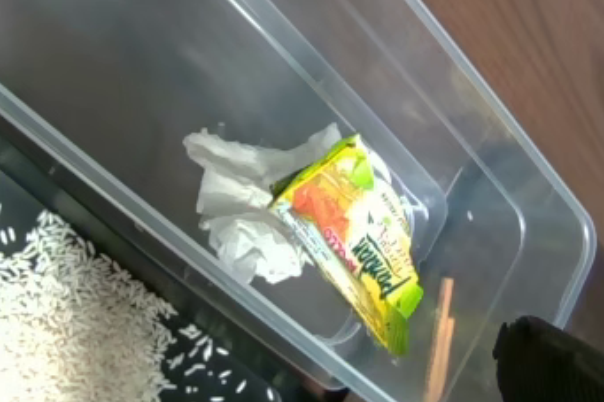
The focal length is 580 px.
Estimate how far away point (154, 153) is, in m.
0.281
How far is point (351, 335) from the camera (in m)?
0.328
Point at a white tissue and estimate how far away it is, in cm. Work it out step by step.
Location: (250, 241)
Edges: (263, 148), (270, 282)
Apparent size = √((270 − 263)² + (282 − 148)²) = 134 px
Real size ≈ 6.5 cm
Distance from the camera = focal length × real size ÷ apparent size = 580 × 6.5 ÷ 134 = 28.1 cm
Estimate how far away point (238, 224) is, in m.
0.262
